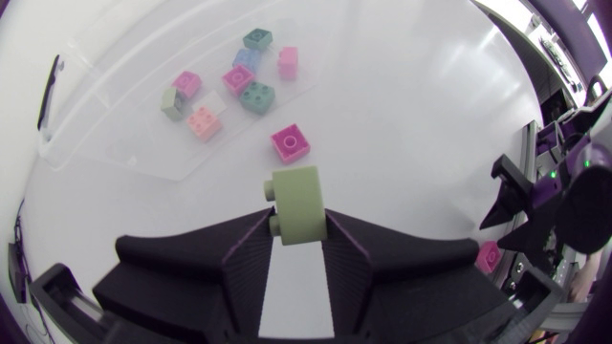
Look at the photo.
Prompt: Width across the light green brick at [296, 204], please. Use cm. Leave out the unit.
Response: 2.0

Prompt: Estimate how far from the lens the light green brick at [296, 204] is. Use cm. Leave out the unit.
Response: 9.0

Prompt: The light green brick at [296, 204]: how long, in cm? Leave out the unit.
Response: 3.2

